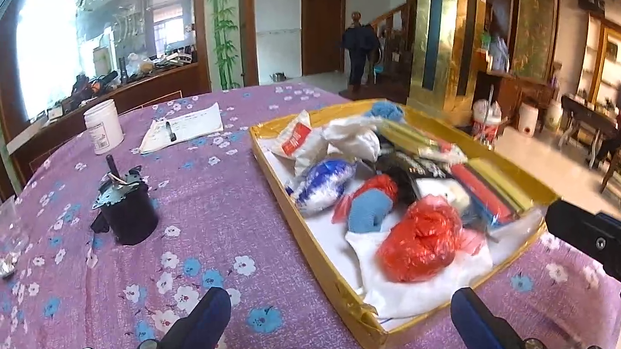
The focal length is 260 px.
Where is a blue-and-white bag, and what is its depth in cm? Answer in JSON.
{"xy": [323, 186], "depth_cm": 23.2}
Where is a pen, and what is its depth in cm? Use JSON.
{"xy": [170, 132], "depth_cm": 43.0}
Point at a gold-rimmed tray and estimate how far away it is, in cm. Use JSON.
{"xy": [325, 267], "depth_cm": 15.8}
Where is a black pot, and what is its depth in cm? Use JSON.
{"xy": [128, 207], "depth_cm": 19.1}
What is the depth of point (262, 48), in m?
3.786
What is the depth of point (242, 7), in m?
0.981
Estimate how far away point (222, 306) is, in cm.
9.6
